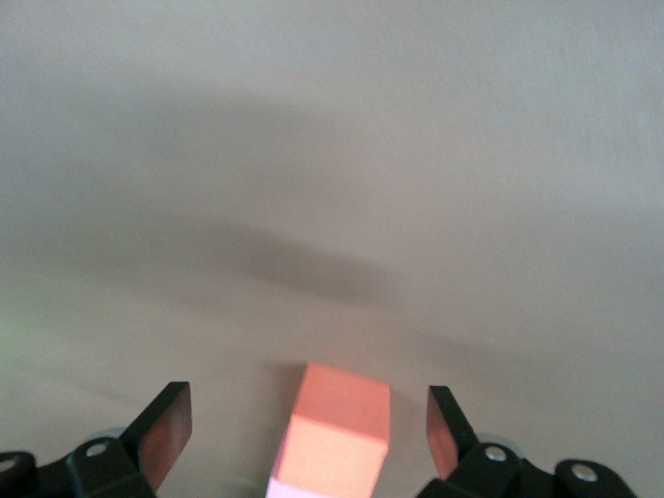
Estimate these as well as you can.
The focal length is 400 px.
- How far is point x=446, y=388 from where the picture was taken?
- ~146 millimetres
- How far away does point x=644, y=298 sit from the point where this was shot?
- ~241 millimetres
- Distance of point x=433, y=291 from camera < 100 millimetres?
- no
